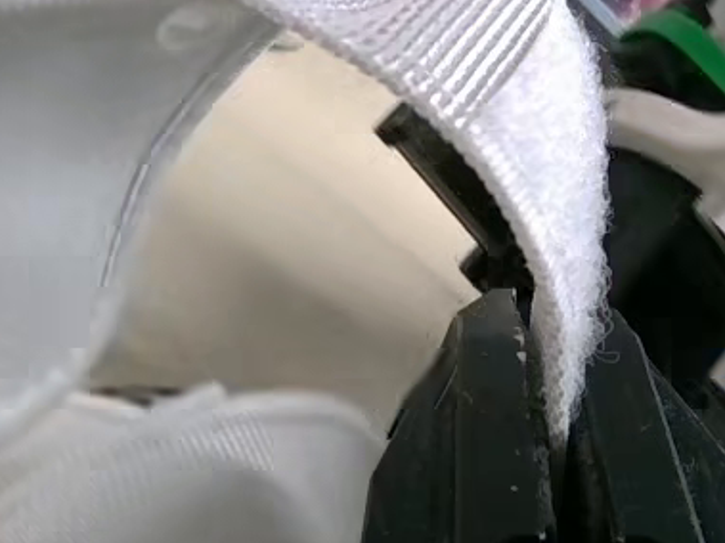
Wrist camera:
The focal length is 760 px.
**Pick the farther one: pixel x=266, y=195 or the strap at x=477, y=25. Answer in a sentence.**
Of pixel x=266, y=195 and the strap at x=477, y=25, the camera is farther from pixel x=266, y=195.

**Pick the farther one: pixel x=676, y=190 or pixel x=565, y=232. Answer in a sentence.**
Of pixel x=676, y=190 and pixel x=565, y=232, the camera is farther from pixel x=676, y=190.

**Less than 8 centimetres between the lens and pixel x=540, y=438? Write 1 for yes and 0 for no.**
1

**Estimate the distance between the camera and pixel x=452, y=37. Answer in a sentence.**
The distance between the lens and pixel x=452, y=37 is 6.7 centimetres.

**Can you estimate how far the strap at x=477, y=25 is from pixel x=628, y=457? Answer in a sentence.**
Between pixel x=628, y=457 and the strap at x=477, y=25, the distance is 4.1 centimetres.

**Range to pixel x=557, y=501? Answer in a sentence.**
Pixel x=557, y=501 has a depth from the camera of 6.6 centimetres.

